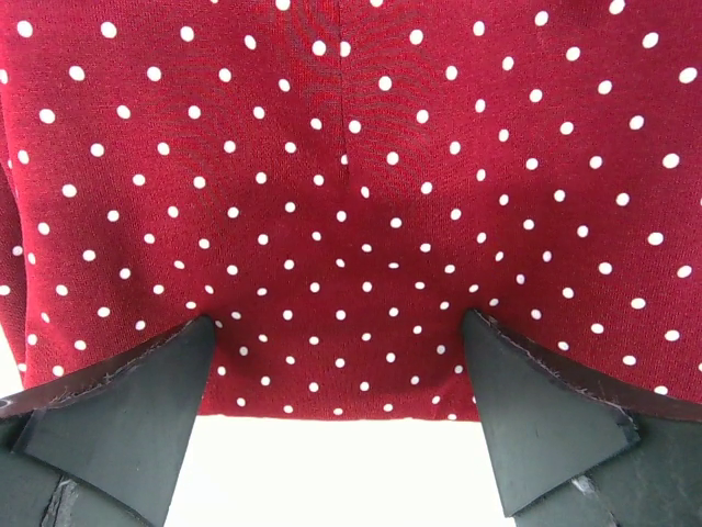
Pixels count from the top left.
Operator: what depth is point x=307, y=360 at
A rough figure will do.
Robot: 6 inches
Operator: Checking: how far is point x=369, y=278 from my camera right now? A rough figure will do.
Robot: 6 inches
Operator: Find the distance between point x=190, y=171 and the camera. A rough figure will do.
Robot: 5 inches
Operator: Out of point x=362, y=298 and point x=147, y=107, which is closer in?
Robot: Point x=147, y=107
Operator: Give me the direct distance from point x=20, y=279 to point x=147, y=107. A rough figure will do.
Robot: 3 inches
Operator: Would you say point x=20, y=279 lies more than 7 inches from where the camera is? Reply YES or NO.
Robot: NO
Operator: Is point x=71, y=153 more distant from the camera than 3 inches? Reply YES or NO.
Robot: YES
